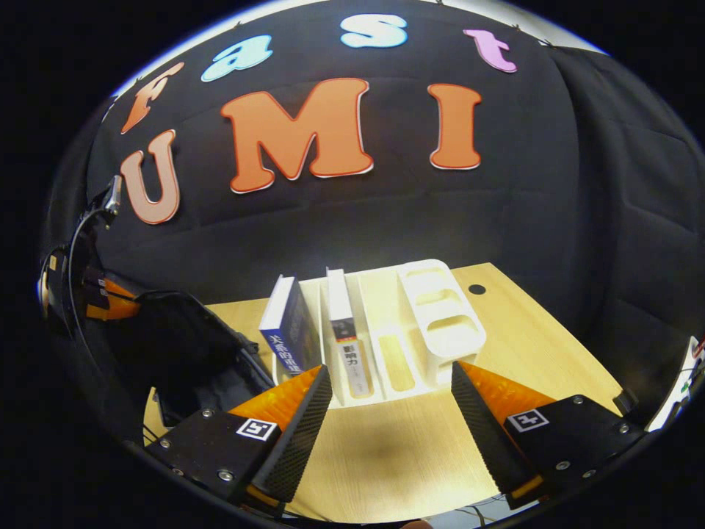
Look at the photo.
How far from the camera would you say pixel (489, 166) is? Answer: Maybe 52.5 cm.
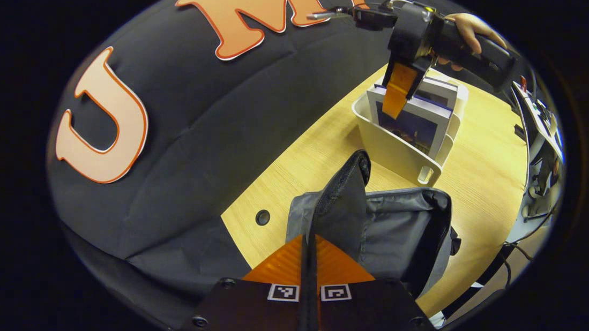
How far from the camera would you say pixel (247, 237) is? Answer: Maybe 49.7 cm.
